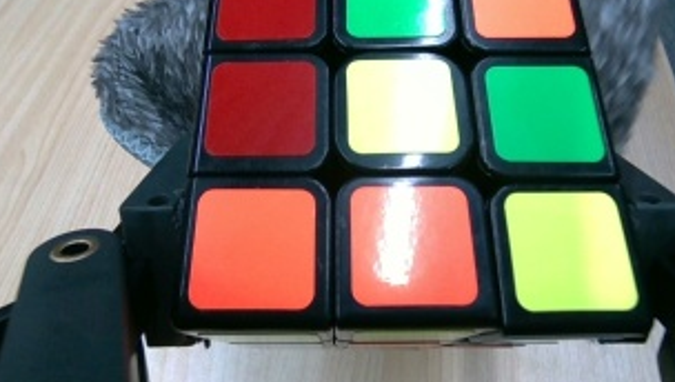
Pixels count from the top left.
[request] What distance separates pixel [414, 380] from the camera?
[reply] 7.1 inches
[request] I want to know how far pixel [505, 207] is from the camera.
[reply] 2.9 inches
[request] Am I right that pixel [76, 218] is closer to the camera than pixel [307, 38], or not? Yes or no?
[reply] no
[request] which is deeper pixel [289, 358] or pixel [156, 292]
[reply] pixel [289, 358]
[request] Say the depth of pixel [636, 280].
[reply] 2.7 inches
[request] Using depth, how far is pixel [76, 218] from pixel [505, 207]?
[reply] 9.4 inches
